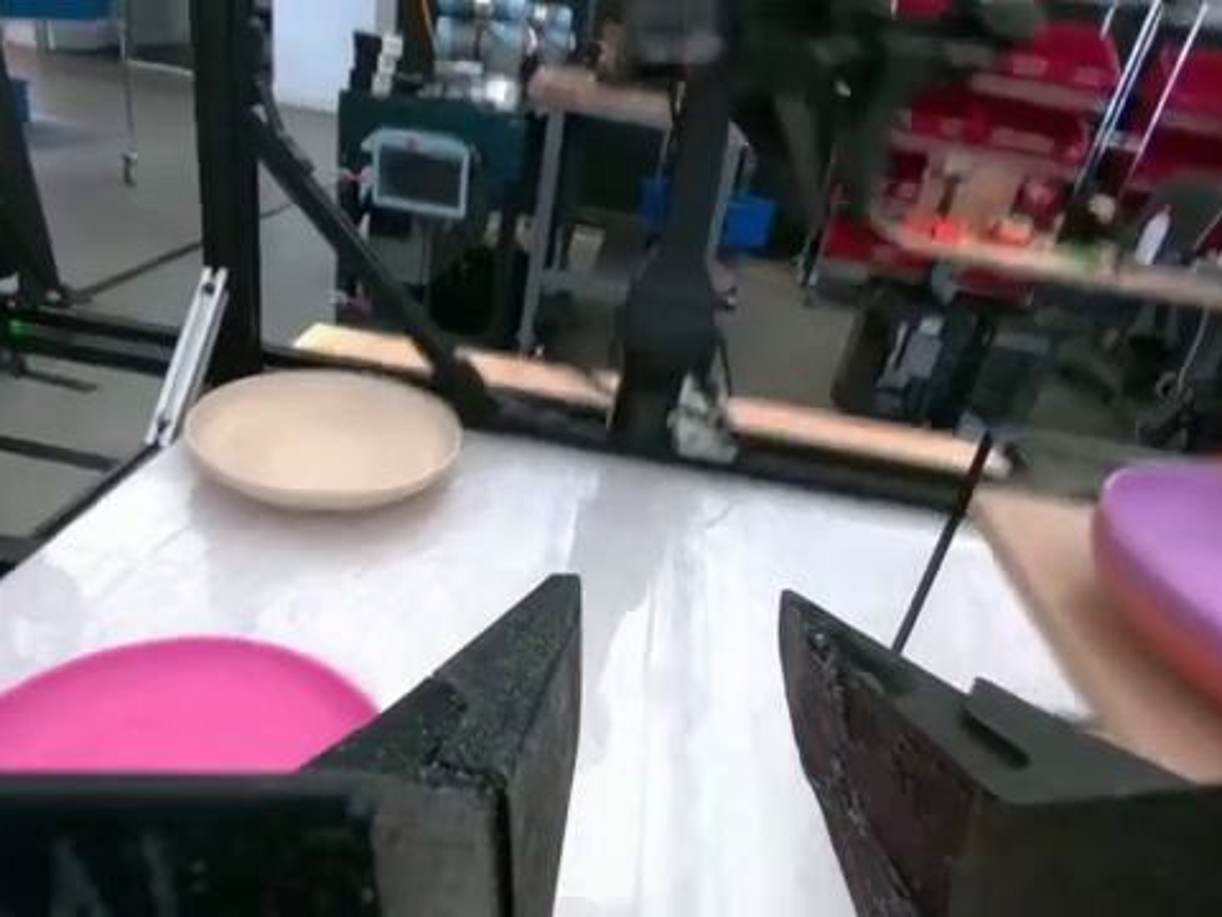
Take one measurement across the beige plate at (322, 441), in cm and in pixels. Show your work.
Real size ≈ 18.8 cm
Edge pixels: (187, 440), (459, 440)
Apparent size = 459 - 187 = 272 px
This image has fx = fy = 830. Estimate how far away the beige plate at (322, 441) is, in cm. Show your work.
Distance from the camera = focal length * real size / apparent size = 830 * 18.8 / 272 = 57.4 cm
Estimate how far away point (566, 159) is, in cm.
258.8
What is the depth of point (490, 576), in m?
0.527
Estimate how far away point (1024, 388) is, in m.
2.658
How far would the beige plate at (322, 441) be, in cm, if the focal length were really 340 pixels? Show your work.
Distance from the camera = focal length * real size / apparent size = 340 * 18.8 / 272 = 23.5 cm
